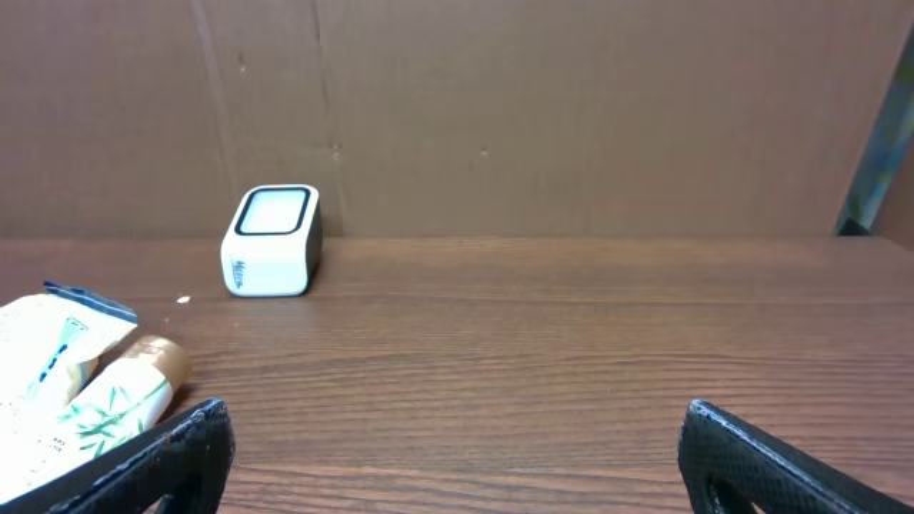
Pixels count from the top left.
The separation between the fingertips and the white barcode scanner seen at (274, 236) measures forty-four centimetres.
